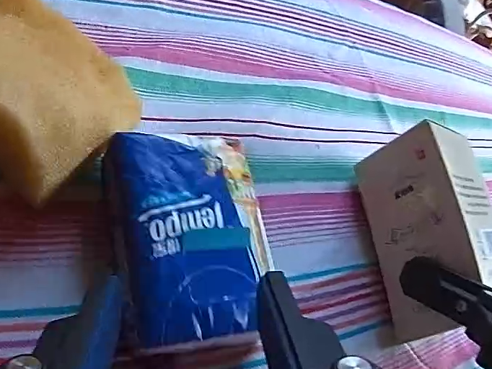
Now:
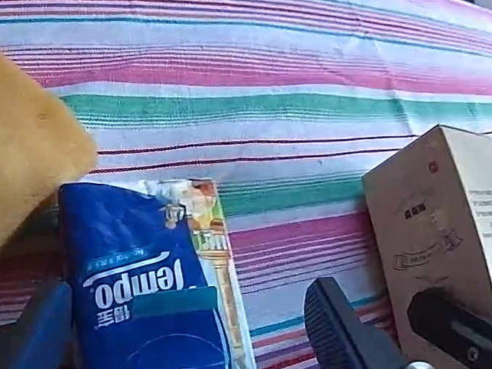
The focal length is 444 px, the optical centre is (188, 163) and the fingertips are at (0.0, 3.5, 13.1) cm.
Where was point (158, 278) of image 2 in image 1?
[203, 217]
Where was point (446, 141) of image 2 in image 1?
[432, 133]
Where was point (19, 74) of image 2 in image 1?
[80, 36]
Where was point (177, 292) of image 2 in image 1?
[218, 229]
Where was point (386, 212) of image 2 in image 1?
[377, 193]
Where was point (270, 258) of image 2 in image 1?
[279, 221]
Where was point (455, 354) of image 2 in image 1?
[444, 310]
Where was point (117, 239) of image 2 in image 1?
[167, 181]
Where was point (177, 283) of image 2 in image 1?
[218, 222]
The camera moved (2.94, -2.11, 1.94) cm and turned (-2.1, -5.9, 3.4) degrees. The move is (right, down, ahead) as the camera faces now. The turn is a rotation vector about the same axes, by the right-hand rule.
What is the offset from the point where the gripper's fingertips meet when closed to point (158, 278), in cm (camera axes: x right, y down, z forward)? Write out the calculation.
Same point in image 1: (203, 217)
Lens distortion: small
Without the rotation = (203, 217) rotated by (2.1, 5.9, -3.4) degrees = (252, 199)
Parallax in x = 252 - 158 = 94 px
Pixels from centre = 252 - 188 = 64 px
Depth = (focal length · move right - pixels from centre · move ahead) / parallax = (444 · 2.94 - 64 · 1.94) / 94 = (1305.36 - 124.16) / 94 = 1181.2 / 94 = 12.6 cm
Right of the camera = (x - centre x) · depth / focal length = (158 - 188) · 12.6 / 444 = -0.9 cm
Down from the camera = (y - centre y) · depth / focal length = (278 - 163) · 12.6 / 444 = 3.3 cm
From the fingertips = (right, down, depth) - fingertips = (-0.9, 3.3, 12.6) - (0.0, 3.5, 13.1) = (-0.9, -0.2, -0.5) cm
Between the fingers? yes
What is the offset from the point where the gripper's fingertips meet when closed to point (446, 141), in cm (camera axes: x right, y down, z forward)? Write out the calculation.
Same point in image 1: (432, 133)
Lens distortion: too large to triangulate
Estimated depth ≈ 14.9 cm
Right of the camera ≈ 9.9 cm
Down from the camera ≈ -0.8 cm
From the fingertips = (right, down, depth) - fingertips = (9.9, -0.8, 14.9) - (0.0, 3.5, 13.1) = (9.9, -4.3, 1.8) cm
Between the fingers? no
